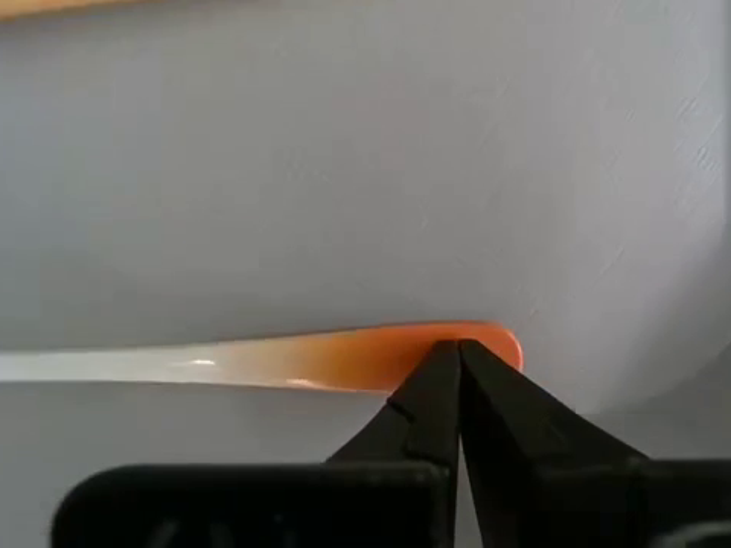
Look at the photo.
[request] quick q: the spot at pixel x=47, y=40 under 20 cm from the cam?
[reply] yes
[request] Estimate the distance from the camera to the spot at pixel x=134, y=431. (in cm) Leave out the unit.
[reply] 11.3
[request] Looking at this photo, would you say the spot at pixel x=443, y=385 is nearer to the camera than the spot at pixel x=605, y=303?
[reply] yes
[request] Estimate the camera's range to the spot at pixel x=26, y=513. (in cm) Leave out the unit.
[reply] 11.6
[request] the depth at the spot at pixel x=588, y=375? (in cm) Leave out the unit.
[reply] 11.7
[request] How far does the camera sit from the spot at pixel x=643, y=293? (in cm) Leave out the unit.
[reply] 11.4
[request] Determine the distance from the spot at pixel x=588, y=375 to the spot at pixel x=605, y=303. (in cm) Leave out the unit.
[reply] 1.8
